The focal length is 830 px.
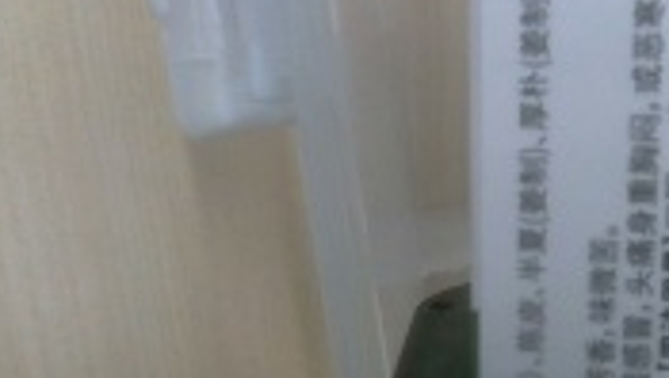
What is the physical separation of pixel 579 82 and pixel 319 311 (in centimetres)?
19.5

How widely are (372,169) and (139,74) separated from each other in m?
0.07

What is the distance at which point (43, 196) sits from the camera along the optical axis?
0.839 ft

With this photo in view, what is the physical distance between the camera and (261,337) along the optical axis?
0.830 feet

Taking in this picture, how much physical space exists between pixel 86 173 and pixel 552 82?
0.684ft

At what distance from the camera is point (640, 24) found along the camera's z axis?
0.06 metres

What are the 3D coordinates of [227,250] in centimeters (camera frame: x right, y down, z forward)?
(-2.9, 1.8, 25.1)

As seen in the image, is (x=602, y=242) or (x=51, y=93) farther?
(x=51, y=93)

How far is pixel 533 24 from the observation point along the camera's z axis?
0.203 ft

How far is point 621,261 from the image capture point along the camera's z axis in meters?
0.06

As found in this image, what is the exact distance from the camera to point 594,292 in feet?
0.20

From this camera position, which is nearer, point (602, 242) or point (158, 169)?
point (602, 242)

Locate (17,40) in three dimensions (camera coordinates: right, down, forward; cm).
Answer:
(-8.1, -3.8, 25.1)

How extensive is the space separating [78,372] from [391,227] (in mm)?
102

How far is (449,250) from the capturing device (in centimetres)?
24.2

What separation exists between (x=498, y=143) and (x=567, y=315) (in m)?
0.01

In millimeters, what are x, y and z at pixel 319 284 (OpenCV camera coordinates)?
(-4, 28, 249)

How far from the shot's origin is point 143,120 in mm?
249

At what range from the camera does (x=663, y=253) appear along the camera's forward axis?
0.06 m

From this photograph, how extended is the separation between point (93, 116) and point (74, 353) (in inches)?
2.72
